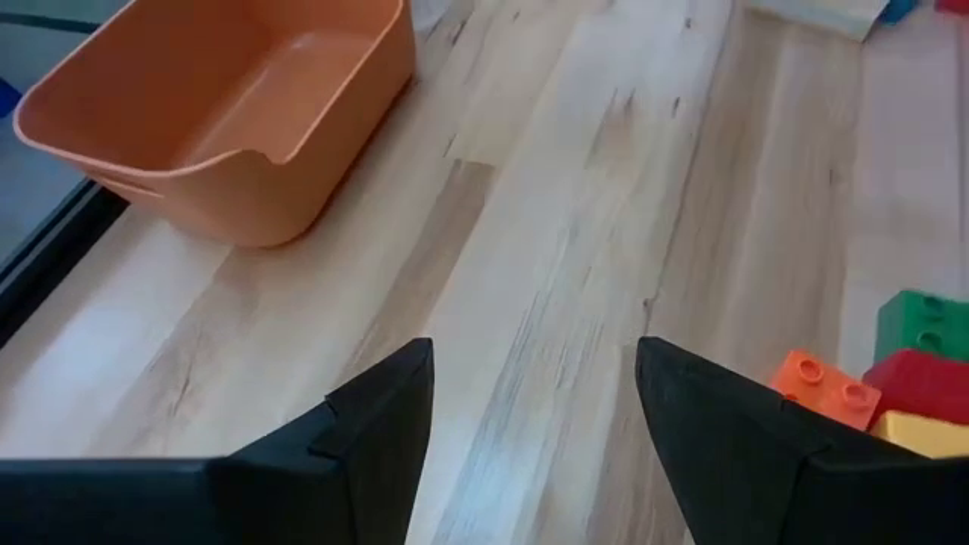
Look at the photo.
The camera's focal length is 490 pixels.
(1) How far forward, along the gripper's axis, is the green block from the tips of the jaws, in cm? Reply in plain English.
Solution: Projected onto the approach axis, the distance from the fingertips to the green block comes to 7.3 centimeters.
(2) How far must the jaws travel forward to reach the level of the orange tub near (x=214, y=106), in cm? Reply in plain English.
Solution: In the pointing direction, the distance still to close between the jaws and the orange tub is 25.5 centimeters.
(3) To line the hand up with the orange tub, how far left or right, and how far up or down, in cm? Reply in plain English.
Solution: The end effector points straight at the orange tub after shifting 19.9 centimeters left and 5.1 centimeters up.
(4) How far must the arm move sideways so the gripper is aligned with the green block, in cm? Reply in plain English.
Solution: Centering the tool tip on the green block calls for a sideways translation of 15.6 centimeters right.
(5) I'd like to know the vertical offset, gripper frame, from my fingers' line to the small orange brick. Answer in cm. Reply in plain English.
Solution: In tool coordinates, the vertical delta from the gripper's pointing axis to the small orange brick is 4.2 centimeters down.
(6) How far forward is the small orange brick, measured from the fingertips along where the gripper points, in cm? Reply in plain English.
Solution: The approach-axis offset between the TCP and the small orange brick is 6.0 centimeters.
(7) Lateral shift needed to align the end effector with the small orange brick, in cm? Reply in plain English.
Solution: Compared with the fingertips, the small orange brick sits off to the side by 10.8 centimeters right.
